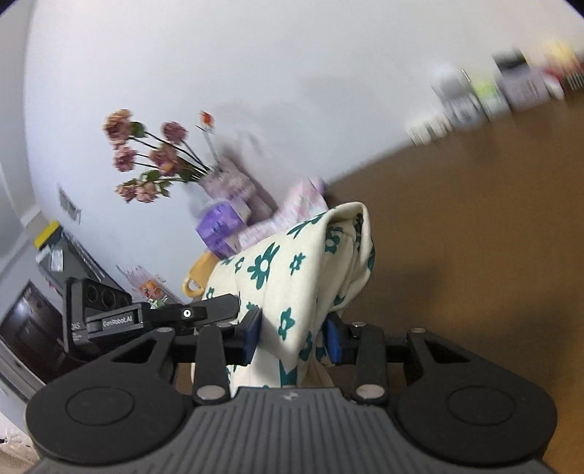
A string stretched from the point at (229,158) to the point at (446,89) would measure 26.3 inches.
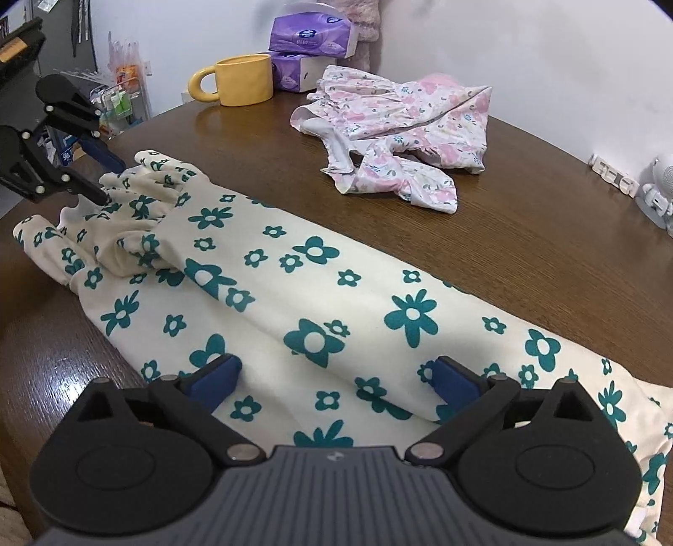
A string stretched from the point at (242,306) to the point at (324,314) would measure 1.6 inches.
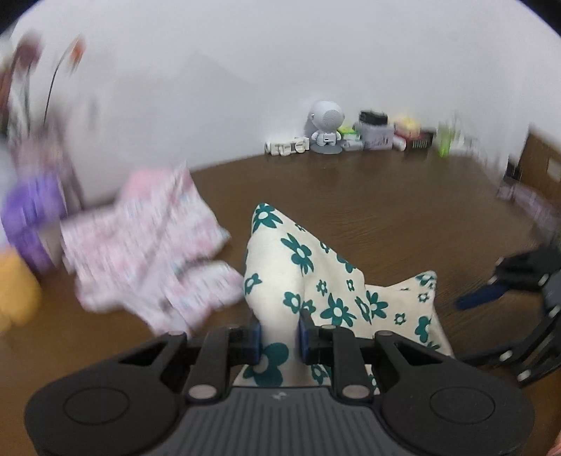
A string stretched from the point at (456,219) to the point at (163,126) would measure 25.2 inches.
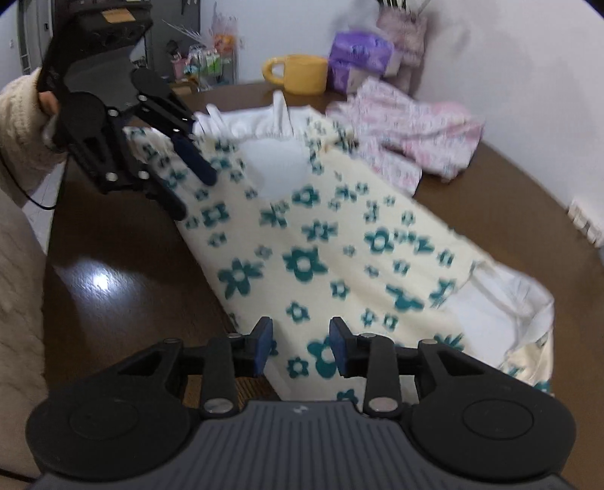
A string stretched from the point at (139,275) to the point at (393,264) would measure 8.6 inches.
